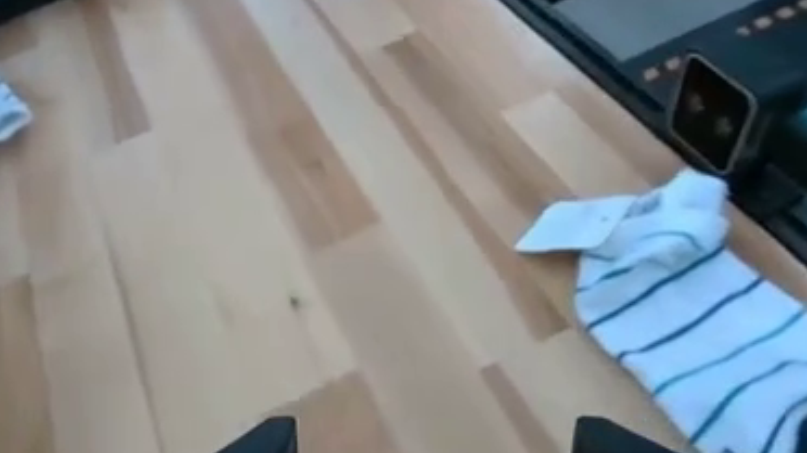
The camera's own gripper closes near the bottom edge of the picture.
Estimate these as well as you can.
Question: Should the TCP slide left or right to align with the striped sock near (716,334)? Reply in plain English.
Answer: Right.

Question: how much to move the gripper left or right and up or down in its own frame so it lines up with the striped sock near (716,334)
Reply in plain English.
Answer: Shift 4.6 inches to the right and 1.4 inches down.

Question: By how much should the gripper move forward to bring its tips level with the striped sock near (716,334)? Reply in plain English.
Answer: I'd say 5.9 inches.

